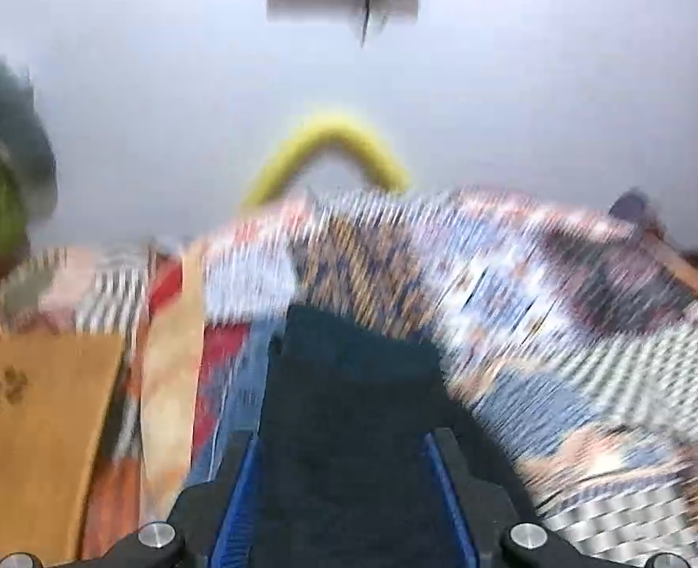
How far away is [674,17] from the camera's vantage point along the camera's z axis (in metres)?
1.246

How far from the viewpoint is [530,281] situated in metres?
0.659

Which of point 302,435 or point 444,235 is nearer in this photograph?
point 302,435

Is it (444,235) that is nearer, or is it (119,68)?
(444,235)

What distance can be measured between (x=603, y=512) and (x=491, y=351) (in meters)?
0.281

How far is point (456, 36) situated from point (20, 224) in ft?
4.719

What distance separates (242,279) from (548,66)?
1262 millimetres

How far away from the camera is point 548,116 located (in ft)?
4.713

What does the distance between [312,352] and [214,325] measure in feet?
0.530

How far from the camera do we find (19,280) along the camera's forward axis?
78.5 centimetres

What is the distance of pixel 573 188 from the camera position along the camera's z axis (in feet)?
5.246

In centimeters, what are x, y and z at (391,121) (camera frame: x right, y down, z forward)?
(12.6, -48.6, 139.9)

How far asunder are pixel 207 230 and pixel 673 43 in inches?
69.64

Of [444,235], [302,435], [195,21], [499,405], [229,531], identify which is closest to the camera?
[229,531]

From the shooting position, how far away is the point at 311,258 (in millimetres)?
634

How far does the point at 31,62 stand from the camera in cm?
110.4

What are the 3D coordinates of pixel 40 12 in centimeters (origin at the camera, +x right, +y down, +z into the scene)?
(-87.4, -80.3, 103.1)

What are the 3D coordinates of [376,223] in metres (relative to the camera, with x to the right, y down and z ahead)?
(0.039, -0.087, 0.697)

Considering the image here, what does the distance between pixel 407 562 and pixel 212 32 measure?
131.7 centimetres

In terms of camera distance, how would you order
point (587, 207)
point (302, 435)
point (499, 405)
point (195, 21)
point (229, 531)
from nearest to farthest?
point (229, 531), point (302, 435), point (499, 405), point (195, 21), point (587, 207)

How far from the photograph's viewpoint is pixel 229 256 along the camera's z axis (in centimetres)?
65.8

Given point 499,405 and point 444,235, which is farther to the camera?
point 444,235

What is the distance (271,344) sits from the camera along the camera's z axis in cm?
49.4
